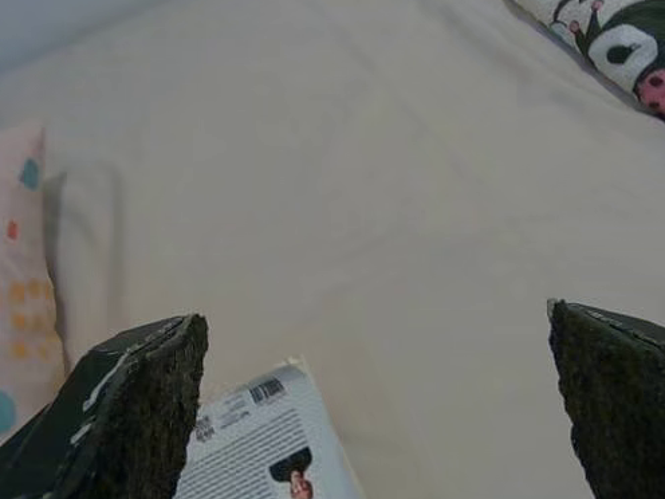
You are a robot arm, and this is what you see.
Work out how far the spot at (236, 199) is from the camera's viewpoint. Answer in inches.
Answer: 21.4 inches
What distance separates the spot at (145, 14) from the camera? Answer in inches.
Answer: 34.5 inches
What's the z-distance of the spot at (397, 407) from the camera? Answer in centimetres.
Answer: 37.8 centimetres
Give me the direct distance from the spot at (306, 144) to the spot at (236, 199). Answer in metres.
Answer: 0.094 metres
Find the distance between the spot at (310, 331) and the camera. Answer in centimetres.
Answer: 43.2 centimetres
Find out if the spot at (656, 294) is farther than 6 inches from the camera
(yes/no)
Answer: yes
